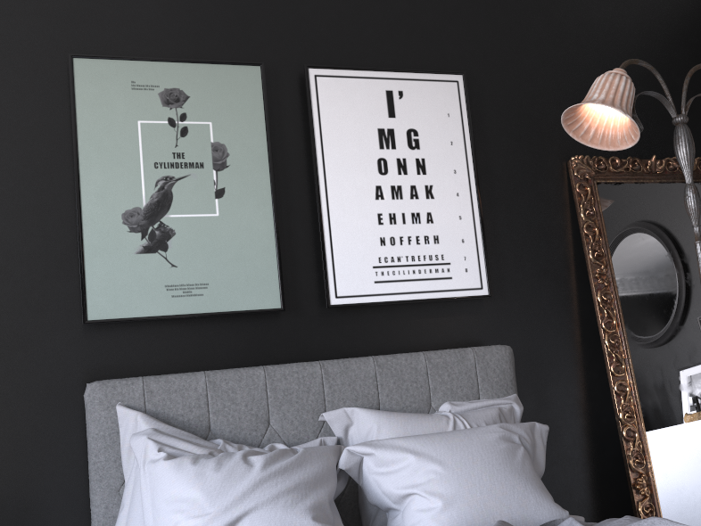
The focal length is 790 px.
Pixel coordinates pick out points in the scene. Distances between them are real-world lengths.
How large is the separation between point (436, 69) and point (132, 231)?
162 cm

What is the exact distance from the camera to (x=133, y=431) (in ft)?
9.24

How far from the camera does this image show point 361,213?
3460mm

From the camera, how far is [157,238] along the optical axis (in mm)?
3161

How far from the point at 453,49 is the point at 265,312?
5.24 feet

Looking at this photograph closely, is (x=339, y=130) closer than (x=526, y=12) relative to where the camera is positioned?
Yes

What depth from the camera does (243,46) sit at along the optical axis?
137 inches

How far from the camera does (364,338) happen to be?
342 cm

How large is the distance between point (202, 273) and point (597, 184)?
2.00m

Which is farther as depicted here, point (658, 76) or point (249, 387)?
point (658, 76)

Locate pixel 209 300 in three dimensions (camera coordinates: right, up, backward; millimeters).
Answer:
(-567, -152, -3182)

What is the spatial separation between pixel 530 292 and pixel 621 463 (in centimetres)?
92

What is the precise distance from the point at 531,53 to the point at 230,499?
2.66m

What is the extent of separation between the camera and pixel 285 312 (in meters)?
3.33

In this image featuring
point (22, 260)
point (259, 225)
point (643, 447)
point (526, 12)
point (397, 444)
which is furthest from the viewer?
point (526, 12)

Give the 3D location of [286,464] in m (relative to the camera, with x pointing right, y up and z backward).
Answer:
(-0.21, -0.66, -2.60)

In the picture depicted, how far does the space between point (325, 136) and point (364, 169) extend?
22cm

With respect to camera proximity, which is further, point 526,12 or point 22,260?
point 526,12

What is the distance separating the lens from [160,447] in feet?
8.78

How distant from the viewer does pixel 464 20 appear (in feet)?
12.7

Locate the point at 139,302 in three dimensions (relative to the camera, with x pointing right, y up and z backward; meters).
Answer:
(-0.82, -0.16, -3.10)

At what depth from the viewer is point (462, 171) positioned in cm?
366

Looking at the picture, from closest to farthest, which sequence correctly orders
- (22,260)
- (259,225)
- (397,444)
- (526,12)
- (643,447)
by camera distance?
(397,444) → (22,260) → (259,225) → (643,447) → (526,12)
